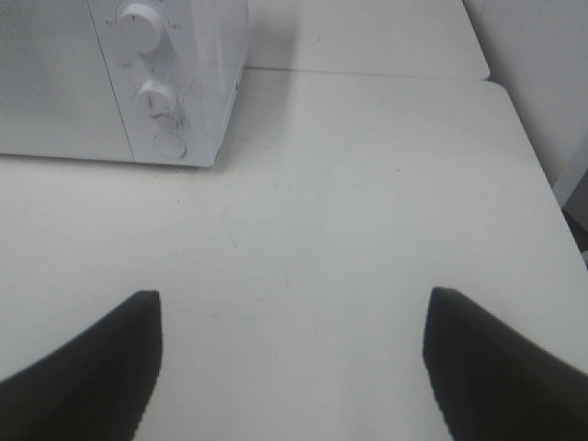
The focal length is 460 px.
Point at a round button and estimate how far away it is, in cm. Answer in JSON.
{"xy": [168, 144], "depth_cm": 51.8}
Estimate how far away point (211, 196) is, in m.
0.531
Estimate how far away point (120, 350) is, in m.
0.092
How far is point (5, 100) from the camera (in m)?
0.488
